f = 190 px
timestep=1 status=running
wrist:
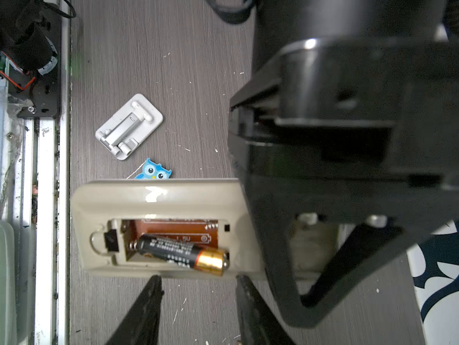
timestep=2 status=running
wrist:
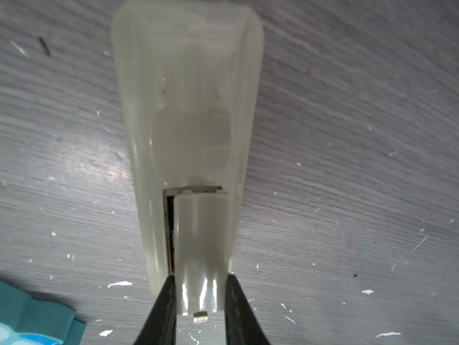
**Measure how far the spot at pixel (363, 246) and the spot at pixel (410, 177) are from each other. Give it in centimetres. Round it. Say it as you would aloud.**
Six centimetres.

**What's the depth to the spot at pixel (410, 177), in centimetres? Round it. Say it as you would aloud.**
Fourteen centimetres.

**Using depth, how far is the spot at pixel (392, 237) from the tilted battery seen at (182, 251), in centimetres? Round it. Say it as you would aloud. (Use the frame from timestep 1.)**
Eight centimetres.

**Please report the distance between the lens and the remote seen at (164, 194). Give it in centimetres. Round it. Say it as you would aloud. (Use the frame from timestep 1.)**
Eight centimetres.

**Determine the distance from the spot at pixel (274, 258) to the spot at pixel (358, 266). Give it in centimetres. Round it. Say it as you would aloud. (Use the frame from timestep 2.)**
Eight centimetres.

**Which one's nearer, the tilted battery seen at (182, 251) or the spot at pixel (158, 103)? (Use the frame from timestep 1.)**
The tilted battery seen at (182, 251).

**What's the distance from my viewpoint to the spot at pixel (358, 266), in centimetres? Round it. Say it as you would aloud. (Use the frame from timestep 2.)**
Seventeen centimetres.

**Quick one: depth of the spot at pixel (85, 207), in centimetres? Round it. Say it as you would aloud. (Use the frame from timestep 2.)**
Nine centimetres.

